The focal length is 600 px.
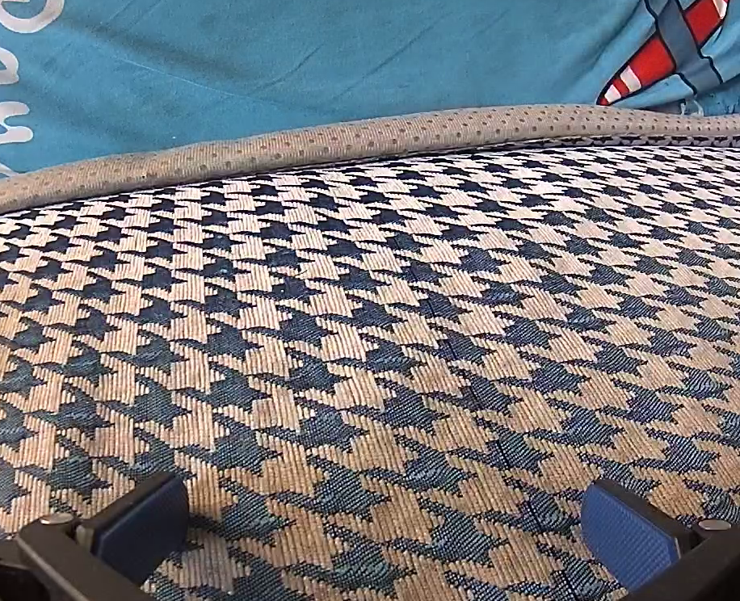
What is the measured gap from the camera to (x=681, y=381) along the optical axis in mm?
183

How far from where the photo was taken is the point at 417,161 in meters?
0.327

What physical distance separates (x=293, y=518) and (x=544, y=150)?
0.932 feet

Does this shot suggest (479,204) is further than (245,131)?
No

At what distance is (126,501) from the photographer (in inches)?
4.09

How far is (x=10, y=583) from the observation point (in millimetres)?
72

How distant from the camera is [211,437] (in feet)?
0.537

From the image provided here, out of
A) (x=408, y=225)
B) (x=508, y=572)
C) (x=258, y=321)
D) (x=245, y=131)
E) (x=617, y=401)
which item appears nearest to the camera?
(x=508, y=572)

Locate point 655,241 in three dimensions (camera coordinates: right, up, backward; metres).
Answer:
(0.132, 0.029, -0.257)

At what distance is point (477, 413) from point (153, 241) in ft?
0.515

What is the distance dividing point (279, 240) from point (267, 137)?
0.100 meters

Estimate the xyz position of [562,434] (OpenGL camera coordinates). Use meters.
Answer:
(0.056, -0.039, -0.166)

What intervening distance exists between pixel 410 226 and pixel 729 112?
35.9cm

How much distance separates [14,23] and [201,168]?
151 millimetres

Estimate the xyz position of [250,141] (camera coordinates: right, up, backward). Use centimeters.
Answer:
(-6.6, 8.7, -31.9)

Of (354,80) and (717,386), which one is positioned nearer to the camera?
(717,386)

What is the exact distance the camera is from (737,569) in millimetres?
70

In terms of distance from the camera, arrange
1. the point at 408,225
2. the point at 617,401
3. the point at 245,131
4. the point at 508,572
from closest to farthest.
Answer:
the point at 508,572
the point at 617,401
the point at 408,225
the point at 245,131

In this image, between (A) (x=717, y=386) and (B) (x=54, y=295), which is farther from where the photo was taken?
(B) (x=54, y=295)

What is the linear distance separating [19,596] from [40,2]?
332 millimetres

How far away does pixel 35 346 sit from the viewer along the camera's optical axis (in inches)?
7.55

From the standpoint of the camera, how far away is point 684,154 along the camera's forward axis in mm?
364

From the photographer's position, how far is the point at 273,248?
24.3cm
